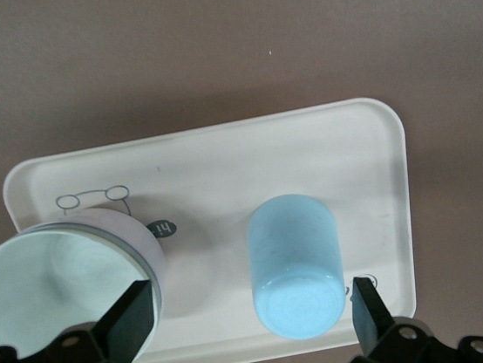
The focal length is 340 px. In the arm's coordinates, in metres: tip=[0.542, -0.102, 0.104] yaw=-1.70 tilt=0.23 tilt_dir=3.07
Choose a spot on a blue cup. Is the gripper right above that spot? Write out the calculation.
Blue cup: pixel (295, 266)
Going straight down, the gripper lands at: (260, 192)
Error right in the picture ≈ 0.023 m
Error up in the picture ≈ -0.014 m
Picture right, in the arm's axes = (cos(yaw), sin(yaw)) = (cos(-1.70), sin(-1.70)) = (-0.129, -0.992)
Picture up, in the arm's axes = (-sin(yaw), cos(yaw)) = (0.992, -0.129)
Move = error right · picture right + error up · picture up = 0.023 · (-0.129, -0.992) + (-0.014) · (0.992, -0.129) = (-0.017, -0.021) m
Goal = tip + move = (0.542, -0.102) + (-0.017, -0.021) = (0.525, -0.123) m
Length of the move = √((-0.017)² + (-0.021)²) = 0.027 m
Lined up (within 0.02 m)? 0.027 ≥ 0.02, so no
